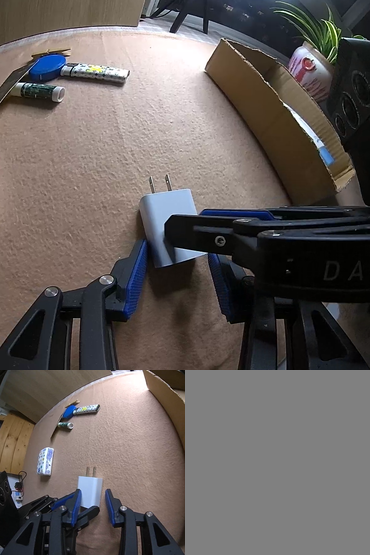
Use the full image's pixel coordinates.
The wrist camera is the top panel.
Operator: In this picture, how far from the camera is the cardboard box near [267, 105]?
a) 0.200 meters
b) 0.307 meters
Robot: a
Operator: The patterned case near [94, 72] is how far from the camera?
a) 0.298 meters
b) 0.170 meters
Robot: b
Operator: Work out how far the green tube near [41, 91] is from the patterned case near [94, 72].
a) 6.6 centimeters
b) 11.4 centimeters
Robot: a
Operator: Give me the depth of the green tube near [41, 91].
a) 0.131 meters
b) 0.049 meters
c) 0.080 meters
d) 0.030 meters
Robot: a
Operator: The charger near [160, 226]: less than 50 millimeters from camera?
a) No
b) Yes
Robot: a
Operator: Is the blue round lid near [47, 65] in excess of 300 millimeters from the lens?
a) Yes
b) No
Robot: b
